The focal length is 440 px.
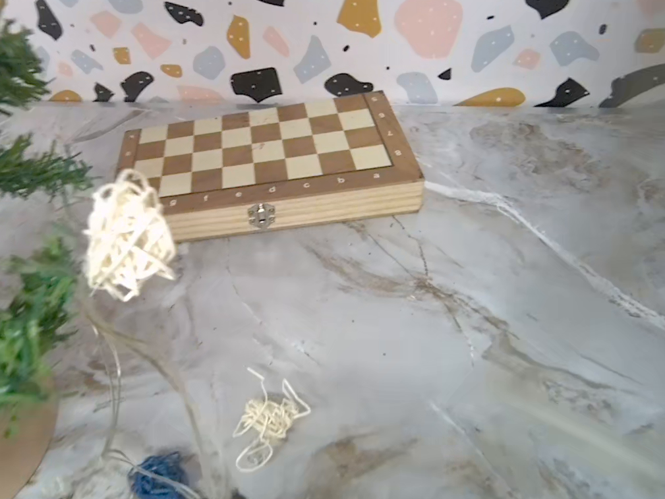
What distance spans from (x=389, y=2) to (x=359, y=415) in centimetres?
35.3

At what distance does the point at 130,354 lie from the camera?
27.0 cm

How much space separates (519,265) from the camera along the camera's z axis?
33.4 cm

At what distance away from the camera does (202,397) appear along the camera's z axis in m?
0.255

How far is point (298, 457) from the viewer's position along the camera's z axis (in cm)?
23.7

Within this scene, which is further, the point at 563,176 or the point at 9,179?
the point at 563,176

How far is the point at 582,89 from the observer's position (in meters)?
0.487

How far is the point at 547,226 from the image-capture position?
1.178ft

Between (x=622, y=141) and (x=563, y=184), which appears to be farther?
(x=622, y=141)

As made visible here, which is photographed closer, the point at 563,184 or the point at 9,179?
the point at 9,179

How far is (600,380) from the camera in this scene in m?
0.281

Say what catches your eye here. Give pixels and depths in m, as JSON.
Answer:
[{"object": "blue ball", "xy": [159, 486], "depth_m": 0.218}]

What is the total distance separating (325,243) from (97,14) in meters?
0.365

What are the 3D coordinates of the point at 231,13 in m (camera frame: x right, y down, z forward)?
(-0.106, -0.226, 0.452)

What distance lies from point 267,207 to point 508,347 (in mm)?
175

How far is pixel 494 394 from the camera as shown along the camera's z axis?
27.0 cm

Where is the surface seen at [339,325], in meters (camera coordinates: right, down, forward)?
(0.002, 0.046, 0.294)

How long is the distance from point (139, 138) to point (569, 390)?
1.179 feet
